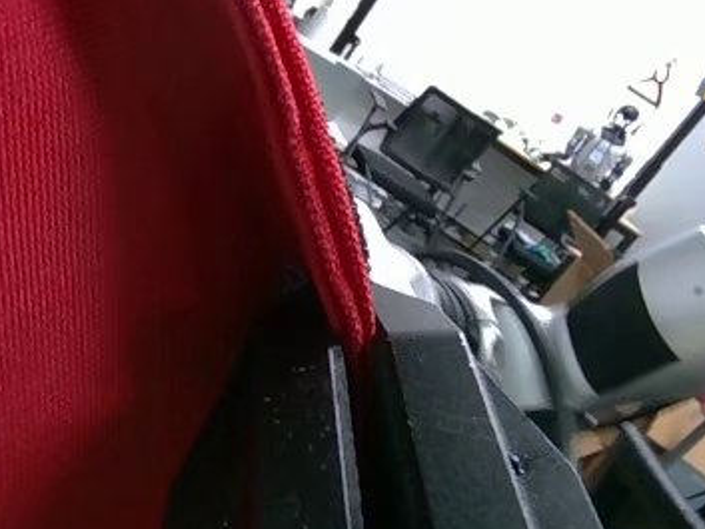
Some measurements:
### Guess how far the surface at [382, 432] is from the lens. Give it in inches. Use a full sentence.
Along the camera's viewing axis, the surface at [382, 432] is 2.8 inches out.

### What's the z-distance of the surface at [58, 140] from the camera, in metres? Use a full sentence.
The surface at [58, 140] appears at a camera distance of 0.083 metres.

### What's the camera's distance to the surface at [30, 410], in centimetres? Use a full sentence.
From the lens, the surface at [30, 410] is about 8.4 centimetres away.

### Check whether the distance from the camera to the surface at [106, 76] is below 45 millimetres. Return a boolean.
False

